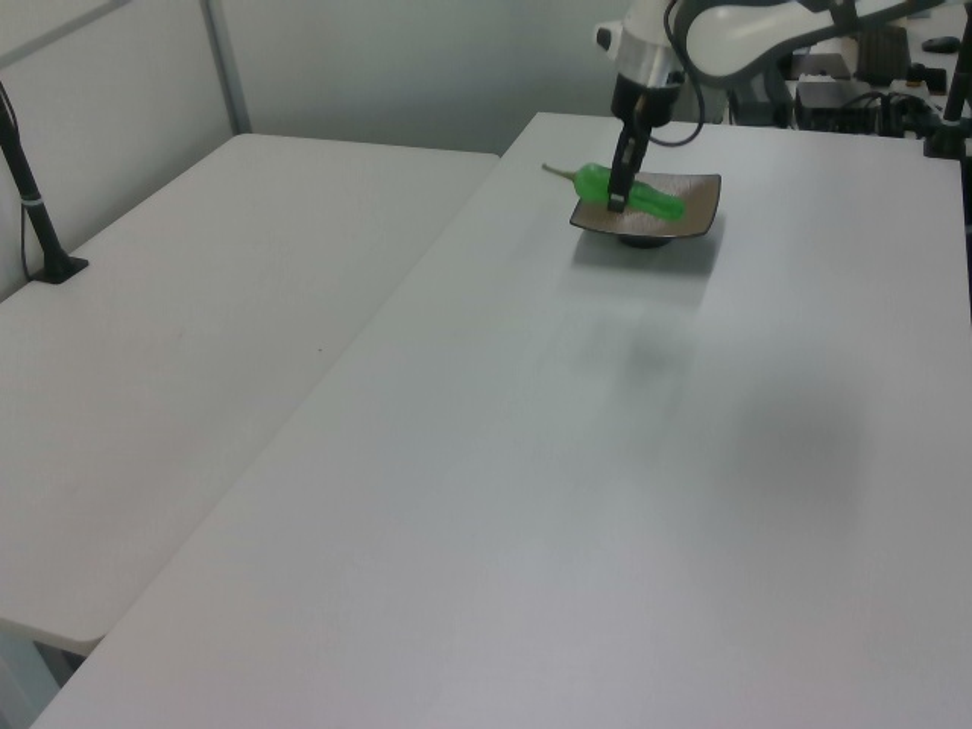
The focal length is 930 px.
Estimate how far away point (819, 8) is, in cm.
85.3
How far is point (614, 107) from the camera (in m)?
1.10
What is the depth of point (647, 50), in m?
1.02
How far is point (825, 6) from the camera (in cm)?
85.1
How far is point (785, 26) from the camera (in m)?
0.87
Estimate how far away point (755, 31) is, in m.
0.88
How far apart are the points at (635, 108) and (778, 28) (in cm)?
22.8
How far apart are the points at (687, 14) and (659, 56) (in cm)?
11.3
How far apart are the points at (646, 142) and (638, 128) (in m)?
0.03
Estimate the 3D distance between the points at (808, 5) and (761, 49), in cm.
5.6
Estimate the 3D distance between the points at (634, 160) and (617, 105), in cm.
6.8
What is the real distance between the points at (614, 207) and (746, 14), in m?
0.34
